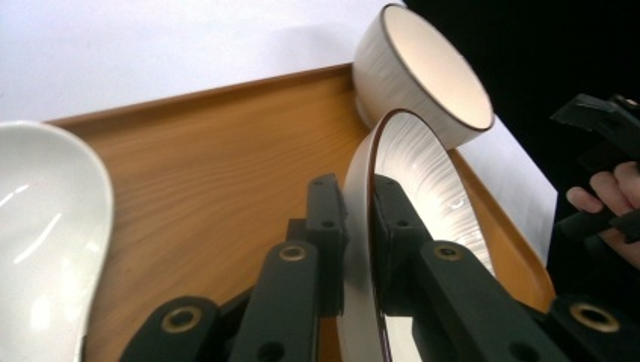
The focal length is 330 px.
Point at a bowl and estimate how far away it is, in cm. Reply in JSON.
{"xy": [403, 41], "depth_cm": 25.8}
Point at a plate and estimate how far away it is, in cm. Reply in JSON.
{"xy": [56, 192], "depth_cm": 10.4}
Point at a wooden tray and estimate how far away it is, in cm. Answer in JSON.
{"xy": [215, 154], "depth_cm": 16.3}
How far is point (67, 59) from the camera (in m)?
0.14
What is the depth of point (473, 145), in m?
0.38
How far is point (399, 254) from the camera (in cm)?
7.4
